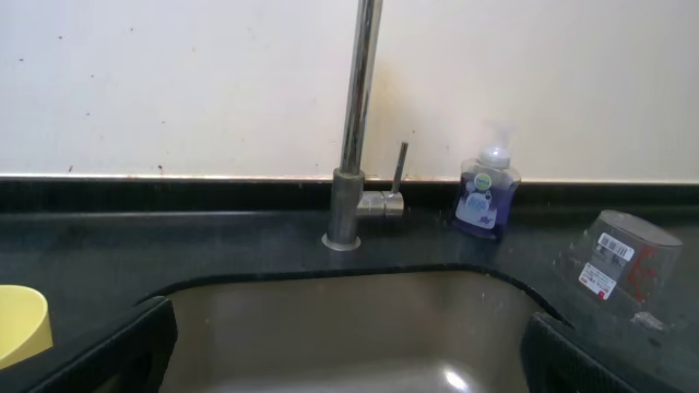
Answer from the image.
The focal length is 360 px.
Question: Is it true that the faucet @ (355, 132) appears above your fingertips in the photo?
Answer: yes

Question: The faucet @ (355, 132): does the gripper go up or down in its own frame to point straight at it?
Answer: down

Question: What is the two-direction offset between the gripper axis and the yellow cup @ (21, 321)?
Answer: left: 20.6 cm, down: 9.8 cm

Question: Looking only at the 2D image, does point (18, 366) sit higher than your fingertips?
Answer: no

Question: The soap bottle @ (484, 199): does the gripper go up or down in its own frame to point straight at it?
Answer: down

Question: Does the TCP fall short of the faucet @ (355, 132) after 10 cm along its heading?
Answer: yes

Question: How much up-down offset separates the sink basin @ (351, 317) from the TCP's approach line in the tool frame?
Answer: down: 24.6 cm

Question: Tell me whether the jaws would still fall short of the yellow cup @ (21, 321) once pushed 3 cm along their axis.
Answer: yes

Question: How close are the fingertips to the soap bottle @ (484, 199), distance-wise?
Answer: ~44.0 cm

